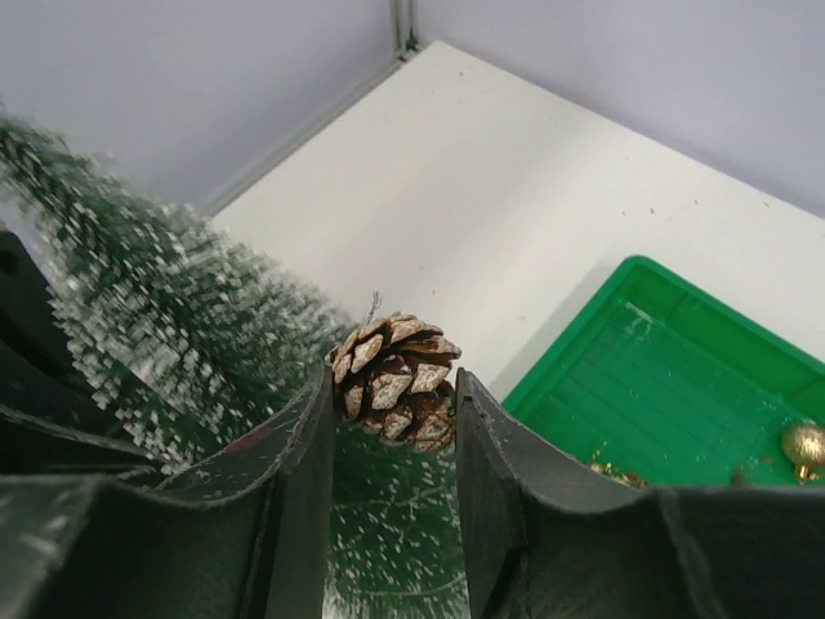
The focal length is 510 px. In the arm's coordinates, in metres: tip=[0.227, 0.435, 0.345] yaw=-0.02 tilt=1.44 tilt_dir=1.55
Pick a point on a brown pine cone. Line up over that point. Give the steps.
Brown pine cone: pixel (393, 361)
Where the gripper would land: (399, 382)
Gap right in the picture ≈ 0.000 m
Gap up in the picture ≈ -0.002 m
Picture right, in the arm's axes = (cos(yaw), sin(yaw)) = (cos(-0.02), sin(-0.02)) = (1.000, -0.020)
Picture up, in the arm's axes = (-sin(yaw), cos(yaw)) = (0.020, 1.000)
Move = gap right × picture right + gap up × picture up = 0.000 × (1.000, -0.020) + (-0.002) × (0.020, 1.000) = (0.000, -0.002) m
New position = tip + move = (0.227, 0.435) + (0.000, -0.002) = (0.227, 0.433) m
Distance to move = √(0.000² + (-0.002)²) = 0.002 m
Lined up to begin with (within 0.02 m)? 0.002 < 0.02, so yes
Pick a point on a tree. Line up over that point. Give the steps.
Tree: pixel (168, 303)
Where the gripper would land: (399, 382)
Gap right in the picture ≈ -0.062 m
Gap up in the picture ≈ 0.014 m
Picture right, in the arm's axes = (cos(yaw), sin(yaw)) = (cos(-0.02), sin(-0.02)) = (1.000, -0.020)
Picture up, in the arm's axes = (-sin(yaw), cos(yaw)) = (0.020, 1.000)
Move = gap right × picture right + gap up × picture up = -0.062 × (1.000, -0.020) + 0.014 × (0.020, 1.000) = (-0.062, 0.015) m
New position = tip + move = (0.227, 0.435) + (-0.062, 0.015) = (0.165, 0.450) m
Distance to move = √((-0.062)² + 0.015²) = 0.064 m
Lined up to begin with (within 0.02 m)? 0.064 ≥ 0.02, so no
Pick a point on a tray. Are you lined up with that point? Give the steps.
Tray: pixel (665, 387)
Where the gripper would land: (399, 382)
Gap right in the picture ≈ 0.235 m
Gap up in the picture ≈ 0.134 m
Picture right, in the arm's axes = (cos(yaw), sin(yaw)) = (cos(-0.02), sin(-0.02)) = (1.000, -0.020)
Picture up, in the arm's axes = (-sin(yaw), cos(yaw)) = (0.020, 1.000)
Move = gap right × picture right + gap up × picture up = 0.235 × (1.000, -0.020) + 0.134 × (0.020, 1.000) = (0.238, 0.129) m
New position = tip + move = (0.227, 0.435) + (0.238, 0.129) = (0.465, 0.564) m
Distance to move = √(0.238² + 0.129²) = 0.271 m
Lined up (within 0.02 m)? 0.271 ≥ 0.02, so no
